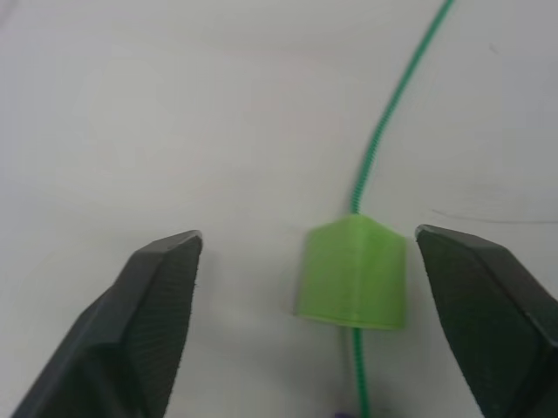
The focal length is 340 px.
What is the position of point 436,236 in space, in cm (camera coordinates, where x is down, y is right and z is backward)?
(0.7, 4.0, -8.6)

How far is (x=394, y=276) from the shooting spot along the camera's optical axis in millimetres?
101

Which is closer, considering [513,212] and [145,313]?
[145,313]

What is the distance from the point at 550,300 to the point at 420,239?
3.3cm

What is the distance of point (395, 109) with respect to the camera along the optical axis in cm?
12.5

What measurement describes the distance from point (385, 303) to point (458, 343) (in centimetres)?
2.2

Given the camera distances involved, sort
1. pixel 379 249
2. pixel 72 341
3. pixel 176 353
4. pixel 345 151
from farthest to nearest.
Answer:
pixel 345 151, pixel 379 249, pixel 176 353, pixel 72 341

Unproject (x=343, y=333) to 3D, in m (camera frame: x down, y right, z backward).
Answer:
(0.039, 0.020, -0.105)

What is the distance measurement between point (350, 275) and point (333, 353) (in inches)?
1.09

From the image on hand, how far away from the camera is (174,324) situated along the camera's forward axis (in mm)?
76

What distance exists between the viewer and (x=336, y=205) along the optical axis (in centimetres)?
11.8

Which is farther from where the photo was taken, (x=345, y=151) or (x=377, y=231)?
(x=345, y=151)

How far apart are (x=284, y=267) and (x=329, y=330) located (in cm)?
2.4

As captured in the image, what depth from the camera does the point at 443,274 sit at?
0.084m

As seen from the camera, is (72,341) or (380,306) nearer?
(72,341)

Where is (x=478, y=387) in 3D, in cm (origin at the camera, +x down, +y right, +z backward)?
(3.8, 4.2, -7.1)

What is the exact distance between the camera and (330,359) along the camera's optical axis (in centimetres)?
10.3

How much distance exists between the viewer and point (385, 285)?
98mm

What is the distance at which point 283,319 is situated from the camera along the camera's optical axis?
11.0cm

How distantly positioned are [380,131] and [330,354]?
3.01 inches

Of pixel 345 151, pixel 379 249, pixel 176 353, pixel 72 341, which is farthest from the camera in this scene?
pixel 345 151

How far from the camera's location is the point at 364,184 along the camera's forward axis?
118 mm
